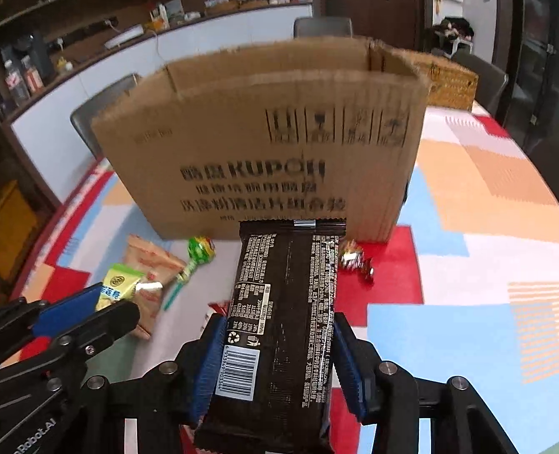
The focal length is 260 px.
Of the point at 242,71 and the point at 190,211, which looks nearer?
the point at 190,211

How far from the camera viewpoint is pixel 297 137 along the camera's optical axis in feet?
0.481

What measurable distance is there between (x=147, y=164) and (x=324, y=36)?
1.634 m

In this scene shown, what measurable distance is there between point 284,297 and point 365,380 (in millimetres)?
56

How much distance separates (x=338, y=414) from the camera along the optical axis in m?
0.136

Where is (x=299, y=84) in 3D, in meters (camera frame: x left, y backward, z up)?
(-0.011, -0.119, 0.075)

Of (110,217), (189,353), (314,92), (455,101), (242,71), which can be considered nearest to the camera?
(189,353)

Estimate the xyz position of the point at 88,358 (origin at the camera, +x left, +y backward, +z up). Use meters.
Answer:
(0.087, -0.081, -0.057)

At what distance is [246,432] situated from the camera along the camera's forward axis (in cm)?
7.6

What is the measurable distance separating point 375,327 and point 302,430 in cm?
11.7

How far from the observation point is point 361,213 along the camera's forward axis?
0.193 meters

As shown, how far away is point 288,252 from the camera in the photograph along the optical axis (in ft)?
0.427

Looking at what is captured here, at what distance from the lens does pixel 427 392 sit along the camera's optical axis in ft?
0.204

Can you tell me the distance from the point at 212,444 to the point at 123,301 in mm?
83

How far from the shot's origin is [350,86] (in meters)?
0.116

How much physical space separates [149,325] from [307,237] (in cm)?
15.3

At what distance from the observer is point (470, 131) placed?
13.92 inches

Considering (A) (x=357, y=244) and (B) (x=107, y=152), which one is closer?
(B) (x=107, y=152)

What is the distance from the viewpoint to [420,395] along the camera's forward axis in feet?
0.201

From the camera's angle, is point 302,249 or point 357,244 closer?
point 302,249

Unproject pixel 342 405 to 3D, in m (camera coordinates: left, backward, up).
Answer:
(-0.043, -0.140, -0.120)

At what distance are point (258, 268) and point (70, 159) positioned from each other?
1105 millimetres

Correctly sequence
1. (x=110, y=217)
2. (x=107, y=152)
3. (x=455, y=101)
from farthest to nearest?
(x=455, y=101) > (x=110, y=217) > (x=107, y=152)
